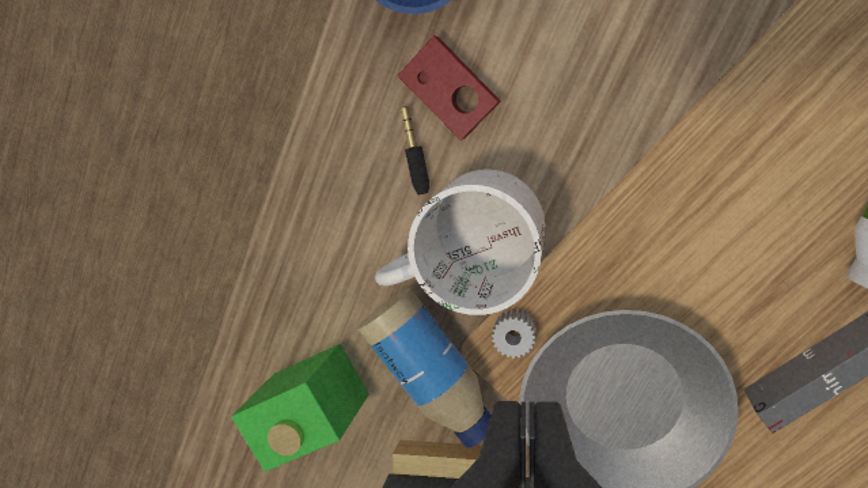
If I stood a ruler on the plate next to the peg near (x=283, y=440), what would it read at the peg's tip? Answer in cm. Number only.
0.7
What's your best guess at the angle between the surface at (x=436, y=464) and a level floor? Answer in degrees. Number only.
2
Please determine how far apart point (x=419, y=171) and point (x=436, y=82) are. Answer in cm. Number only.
6.5
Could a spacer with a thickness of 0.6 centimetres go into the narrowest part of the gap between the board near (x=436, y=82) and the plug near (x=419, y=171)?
Yep.
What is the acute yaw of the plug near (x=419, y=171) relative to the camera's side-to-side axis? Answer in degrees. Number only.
78
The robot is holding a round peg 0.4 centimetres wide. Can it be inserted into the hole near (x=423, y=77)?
Yep.
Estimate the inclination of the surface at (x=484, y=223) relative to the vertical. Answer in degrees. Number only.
90
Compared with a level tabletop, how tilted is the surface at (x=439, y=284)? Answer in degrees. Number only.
90
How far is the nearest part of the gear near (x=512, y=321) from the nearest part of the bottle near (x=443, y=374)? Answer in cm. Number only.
2.4
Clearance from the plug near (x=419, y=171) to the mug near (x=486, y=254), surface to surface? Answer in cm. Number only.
0.7
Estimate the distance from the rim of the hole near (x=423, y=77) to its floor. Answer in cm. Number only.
0.5
